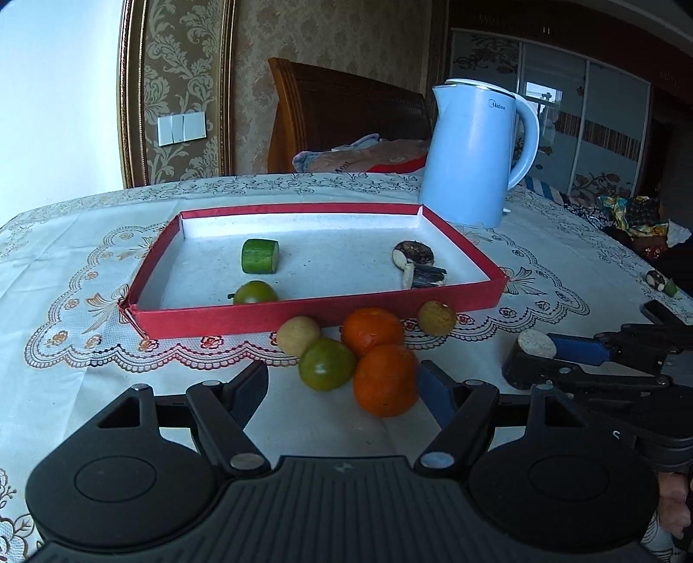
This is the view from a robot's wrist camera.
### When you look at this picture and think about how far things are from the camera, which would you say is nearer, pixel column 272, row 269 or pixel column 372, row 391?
pixel column 372, row 391

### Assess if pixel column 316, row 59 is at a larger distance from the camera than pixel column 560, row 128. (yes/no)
No.

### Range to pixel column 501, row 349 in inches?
9.6

